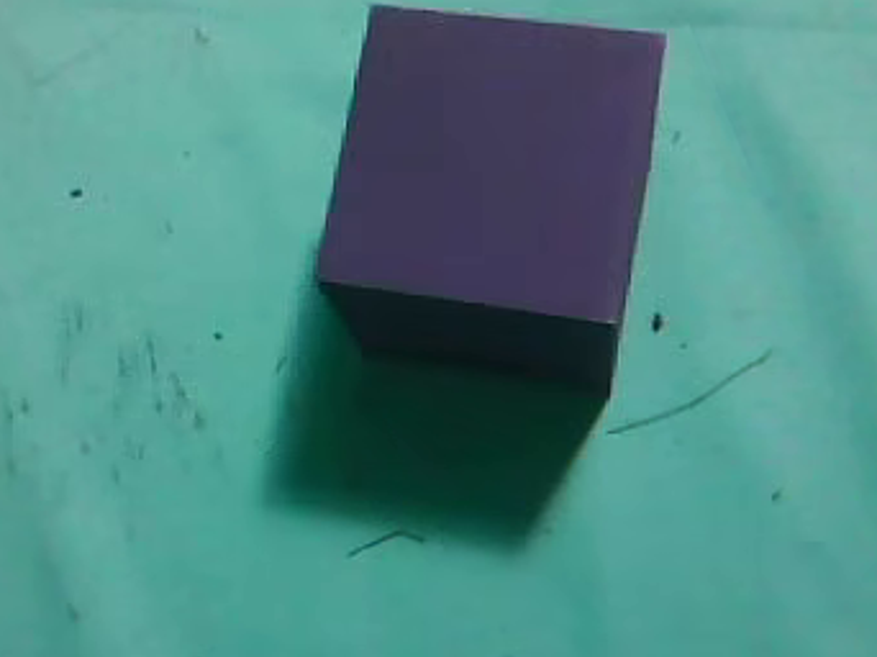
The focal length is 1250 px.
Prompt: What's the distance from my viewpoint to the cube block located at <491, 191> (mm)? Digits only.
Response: 233

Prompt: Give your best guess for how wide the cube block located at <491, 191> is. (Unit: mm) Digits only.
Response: 57

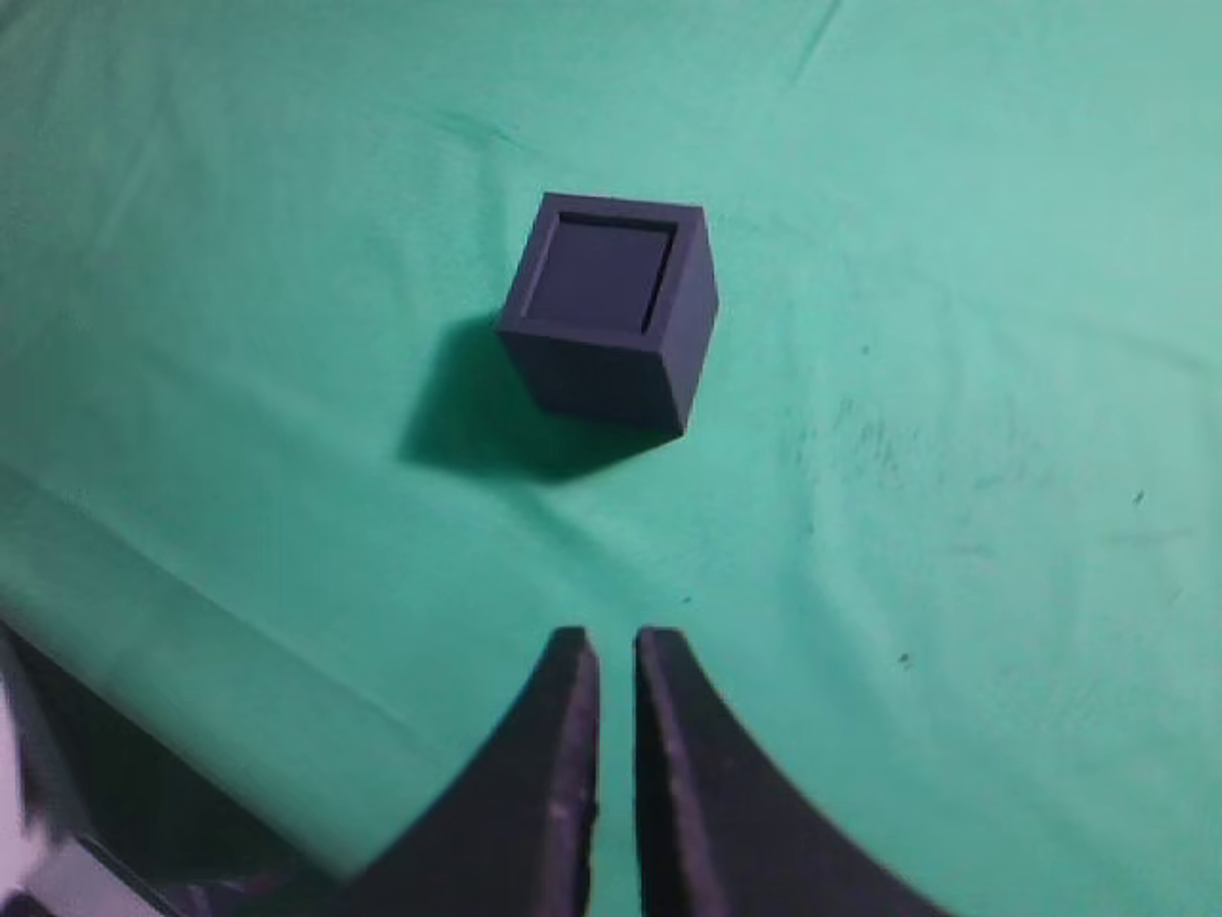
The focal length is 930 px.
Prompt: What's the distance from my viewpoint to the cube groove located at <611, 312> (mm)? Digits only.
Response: 425

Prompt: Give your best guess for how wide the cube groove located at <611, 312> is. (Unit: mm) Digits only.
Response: 57

